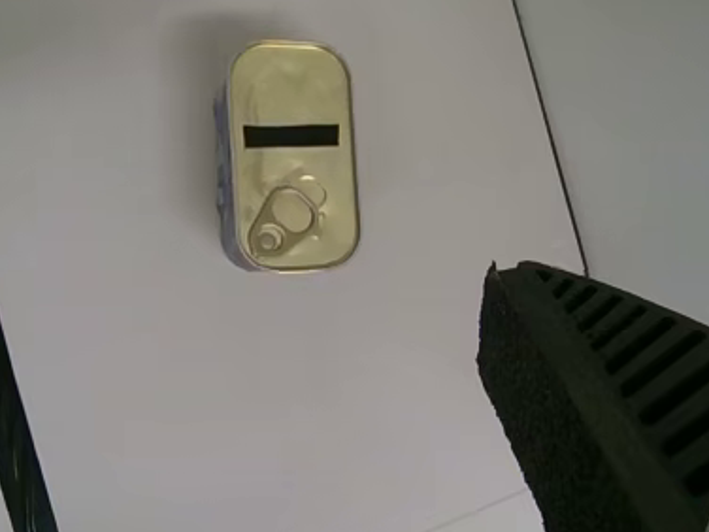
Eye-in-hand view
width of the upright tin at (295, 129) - 59 mm
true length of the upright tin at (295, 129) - 99 mm
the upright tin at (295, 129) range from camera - 322 mm
